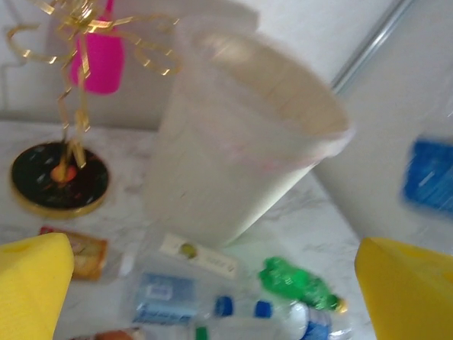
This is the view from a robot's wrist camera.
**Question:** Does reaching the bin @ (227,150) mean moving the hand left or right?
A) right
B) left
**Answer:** A

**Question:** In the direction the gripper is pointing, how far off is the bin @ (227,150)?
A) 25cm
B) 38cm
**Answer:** A

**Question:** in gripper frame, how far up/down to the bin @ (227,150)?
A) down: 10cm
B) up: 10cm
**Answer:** A

